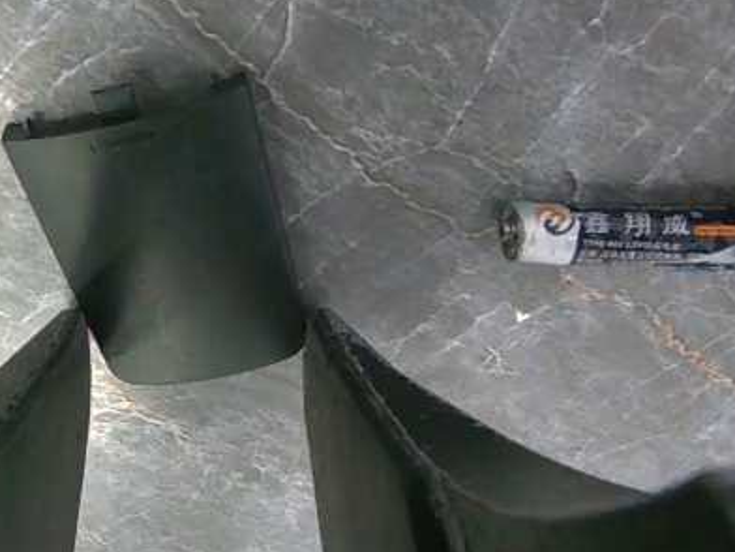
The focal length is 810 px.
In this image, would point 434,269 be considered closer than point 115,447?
Yes

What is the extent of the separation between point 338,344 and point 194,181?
33mm

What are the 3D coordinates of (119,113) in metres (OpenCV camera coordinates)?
(-0.037, -0.024, 0.117)

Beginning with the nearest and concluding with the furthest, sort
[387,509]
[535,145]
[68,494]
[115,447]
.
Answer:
[387,509] < [68,494] < [535,145] < [115,447]

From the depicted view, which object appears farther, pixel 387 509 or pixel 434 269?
pixel 434 269

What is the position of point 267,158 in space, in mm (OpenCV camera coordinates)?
(-16, -18, 126)

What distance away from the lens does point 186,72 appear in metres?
0.12

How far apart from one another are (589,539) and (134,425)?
13.4cm

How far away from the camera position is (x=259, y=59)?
0.12 meters

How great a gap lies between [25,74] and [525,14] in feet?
0.24

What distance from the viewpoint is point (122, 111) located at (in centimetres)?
11.7

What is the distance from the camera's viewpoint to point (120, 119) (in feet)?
0.38

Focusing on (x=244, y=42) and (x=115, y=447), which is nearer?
(x=244, y=42)

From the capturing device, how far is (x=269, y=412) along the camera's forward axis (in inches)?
6.61

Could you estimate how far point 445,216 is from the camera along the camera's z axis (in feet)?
0.46

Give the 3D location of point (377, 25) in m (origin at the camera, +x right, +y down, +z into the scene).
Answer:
(0.001, -0.036, 0.116)

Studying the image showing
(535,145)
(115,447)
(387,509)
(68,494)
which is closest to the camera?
(387,509)

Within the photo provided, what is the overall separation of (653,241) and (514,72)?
36 mm

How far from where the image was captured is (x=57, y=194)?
0.12 m

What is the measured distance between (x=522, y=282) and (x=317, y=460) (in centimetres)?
5.1

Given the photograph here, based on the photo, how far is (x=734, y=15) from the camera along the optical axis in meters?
0.12

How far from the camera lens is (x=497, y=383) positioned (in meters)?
0.17
